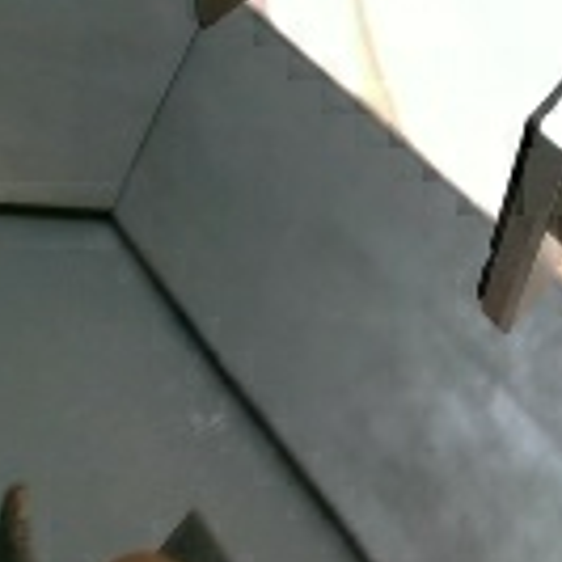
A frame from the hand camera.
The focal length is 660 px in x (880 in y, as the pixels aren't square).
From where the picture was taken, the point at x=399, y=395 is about 42.9 centimeters away.
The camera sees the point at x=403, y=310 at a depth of 45.6 centimeters.
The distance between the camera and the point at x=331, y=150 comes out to 53.0 centimeters.
